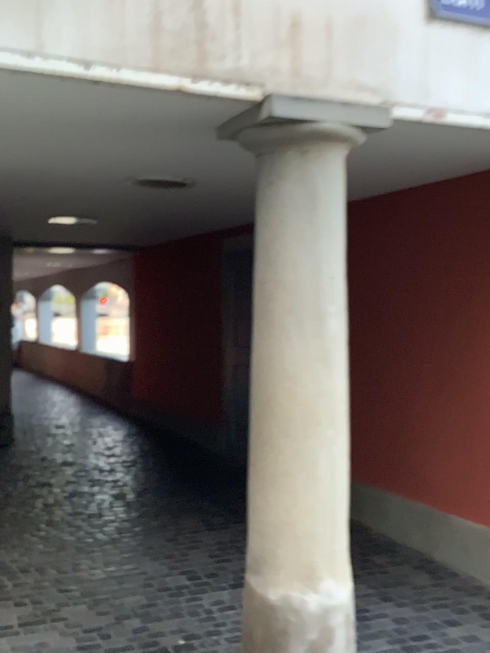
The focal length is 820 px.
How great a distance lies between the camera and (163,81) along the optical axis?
8.83ft

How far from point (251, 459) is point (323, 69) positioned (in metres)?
1.45

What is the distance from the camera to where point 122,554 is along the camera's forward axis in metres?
4.66

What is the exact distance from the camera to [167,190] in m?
4.82

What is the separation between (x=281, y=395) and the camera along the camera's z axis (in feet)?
9.81

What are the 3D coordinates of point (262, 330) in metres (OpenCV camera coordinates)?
(0.07, 0.02, 3.02)

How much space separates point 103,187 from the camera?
4.68 m

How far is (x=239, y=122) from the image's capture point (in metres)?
2.95

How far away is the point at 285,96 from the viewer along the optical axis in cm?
282

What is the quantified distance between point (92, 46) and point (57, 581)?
9.10 feet

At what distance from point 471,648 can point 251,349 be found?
66.2 inches

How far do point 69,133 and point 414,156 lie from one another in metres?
1.64

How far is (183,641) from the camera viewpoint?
3513 millimetres

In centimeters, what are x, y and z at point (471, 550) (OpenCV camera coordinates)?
(124, 122, 445)

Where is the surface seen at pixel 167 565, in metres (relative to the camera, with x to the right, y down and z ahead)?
(-0.42, 1.31, 4.49)

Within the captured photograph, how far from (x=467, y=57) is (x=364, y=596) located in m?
2.62

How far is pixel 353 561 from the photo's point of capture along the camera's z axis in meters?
4.73
